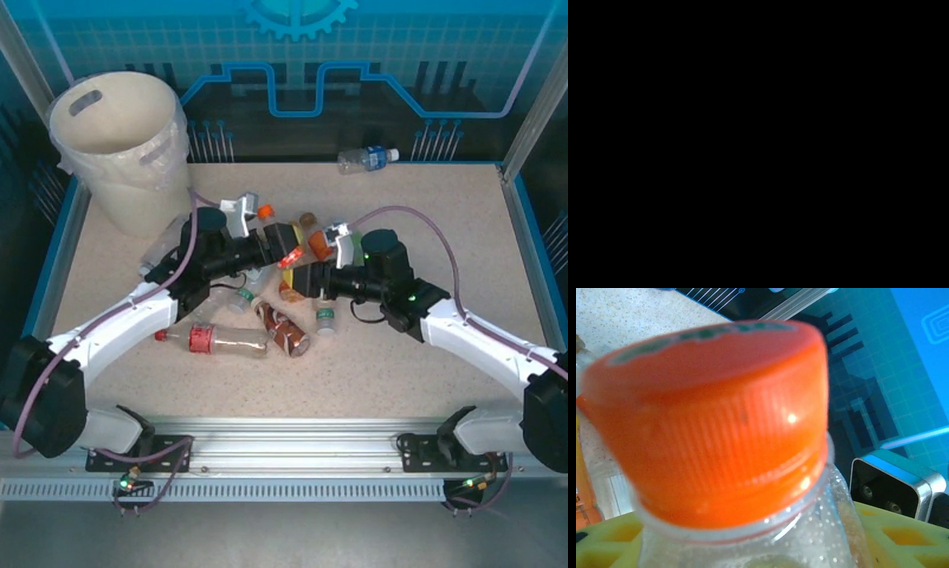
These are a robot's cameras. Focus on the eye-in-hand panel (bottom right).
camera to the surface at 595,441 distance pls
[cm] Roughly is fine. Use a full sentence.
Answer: The surface at 595,441 appears at a camera distance of 27 centimetres.
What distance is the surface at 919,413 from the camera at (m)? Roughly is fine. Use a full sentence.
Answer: In camera coordinates, the surface at 919,413 has a depth of 0.57 metres.
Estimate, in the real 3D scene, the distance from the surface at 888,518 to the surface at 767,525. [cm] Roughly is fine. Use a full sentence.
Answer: The surface at 888,518 and the surface at 767,525 are 4 centimetres apart.
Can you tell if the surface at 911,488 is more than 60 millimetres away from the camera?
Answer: yes
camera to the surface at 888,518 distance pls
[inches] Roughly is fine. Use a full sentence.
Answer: Relative to the camera, the surface at 888,518 sits at a depth of 3 inches.
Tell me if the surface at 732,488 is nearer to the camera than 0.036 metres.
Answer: no
